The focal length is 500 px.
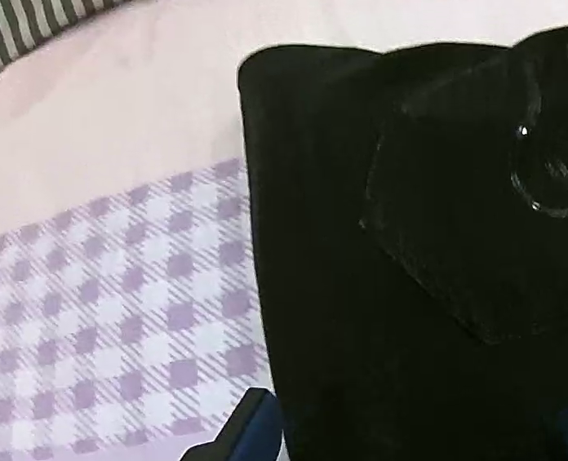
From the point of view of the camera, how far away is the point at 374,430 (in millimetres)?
147

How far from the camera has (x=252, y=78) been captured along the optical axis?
9.08 inches

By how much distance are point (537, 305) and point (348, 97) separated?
11.3 cm

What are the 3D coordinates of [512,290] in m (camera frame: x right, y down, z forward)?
(0.078, 0.021, 0.158)

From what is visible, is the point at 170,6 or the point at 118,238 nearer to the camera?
the point at 118,238

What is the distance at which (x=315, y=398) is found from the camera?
0.159 m

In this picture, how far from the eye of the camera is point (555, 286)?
15.6 cm

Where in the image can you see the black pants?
[503,282]

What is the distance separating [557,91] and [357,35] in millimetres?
157

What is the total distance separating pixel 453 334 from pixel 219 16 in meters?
0.305

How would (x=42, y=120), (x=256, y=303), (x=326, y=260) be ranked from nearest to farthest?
(x=326, y=260) → (x=256, y=303) → (x=42, y=120)

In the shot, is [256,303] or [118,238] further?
[118,238]

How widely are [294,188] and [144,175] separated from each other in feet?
0.369

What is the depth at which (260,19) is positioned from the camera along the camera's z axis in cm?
34.5

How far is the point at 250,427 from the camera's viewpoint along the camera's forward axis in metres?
0.098

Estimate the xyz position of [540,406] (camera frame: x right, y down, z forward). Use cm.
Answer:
(7.8, 5.6, 13.6)

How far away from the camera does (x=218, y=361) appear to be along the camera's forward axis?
19.9 centimetres

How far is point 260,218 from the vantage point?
0.646ft
